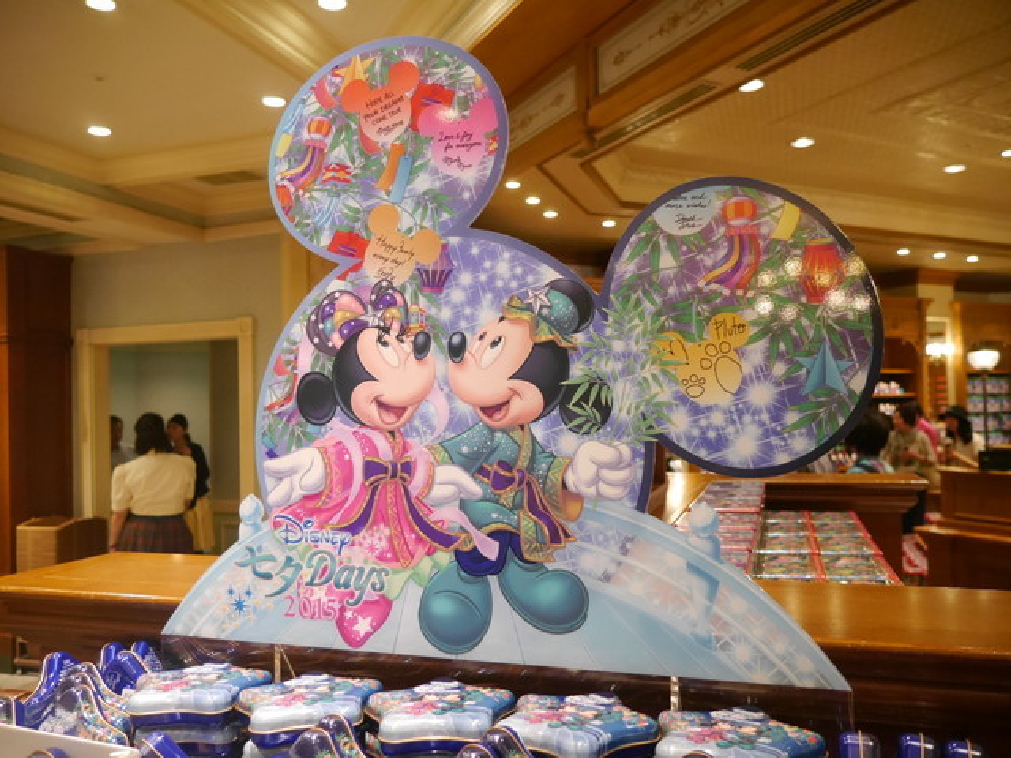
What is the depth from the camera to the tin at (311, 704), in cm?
100.8
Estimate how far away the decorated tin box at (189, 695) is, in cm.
106.6
